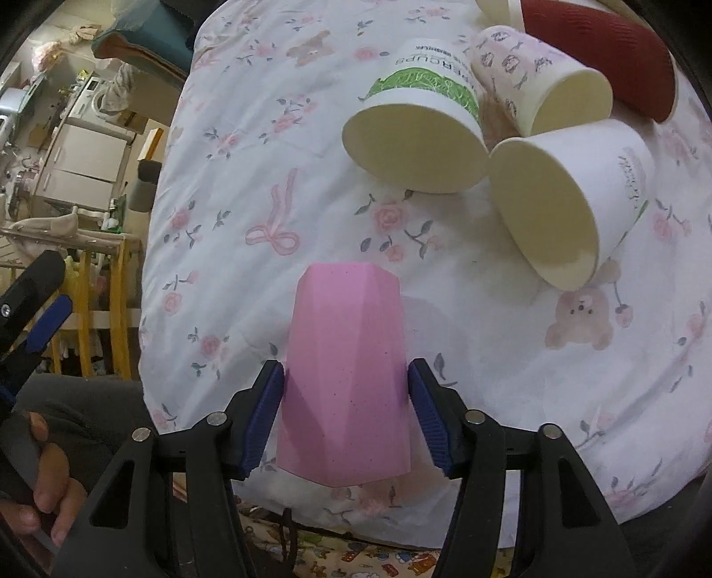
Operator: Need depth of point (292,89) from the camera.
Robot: 19.6 centimetres.
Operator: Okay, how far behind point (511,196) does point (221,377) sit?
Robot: 7.7 centimetres.
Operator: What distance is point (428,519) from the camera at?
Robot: 11.4 centimetres.
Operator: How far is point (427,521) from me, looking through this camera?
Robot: 11.5 centimetres.
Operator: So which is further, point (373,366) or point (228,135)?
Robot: Point (228,135).
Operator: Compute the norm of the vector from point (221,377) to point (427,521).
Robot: 17.3 centimetres.
